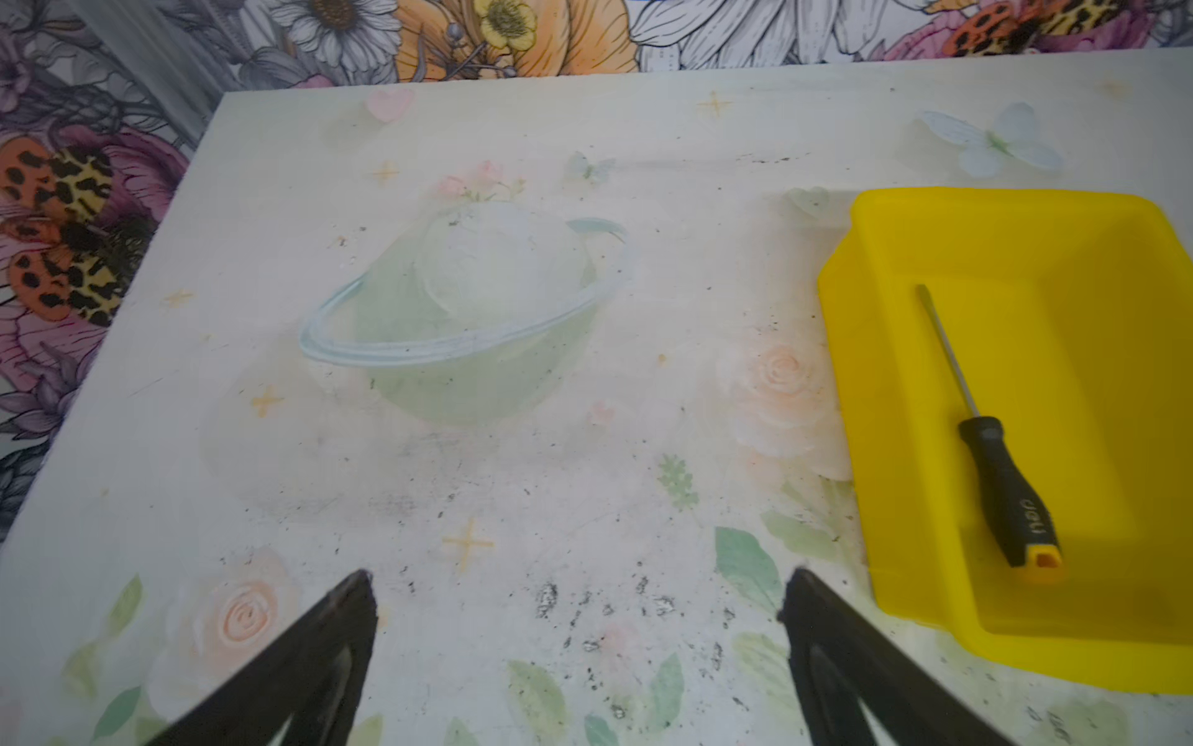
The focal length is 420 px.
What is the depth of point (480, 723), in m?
0.233
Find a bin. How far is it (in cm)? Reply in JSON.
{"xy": [852, 420], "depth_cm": 27.6}
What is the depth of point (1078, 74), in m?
0.428
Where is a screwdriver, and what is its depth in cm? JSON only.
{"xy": [1004, 495], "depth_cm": 25.2}
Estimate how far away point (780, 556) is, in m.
0.259
